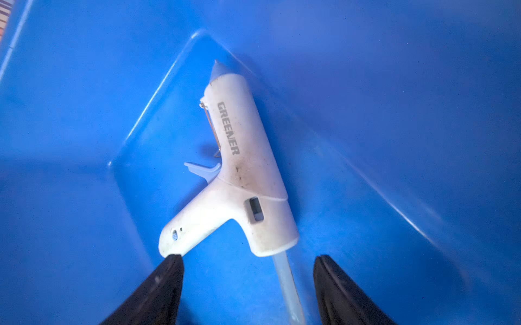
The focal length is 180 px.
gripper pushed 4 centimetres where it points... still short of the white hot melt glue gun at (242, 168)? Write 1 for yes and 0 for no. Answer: 1
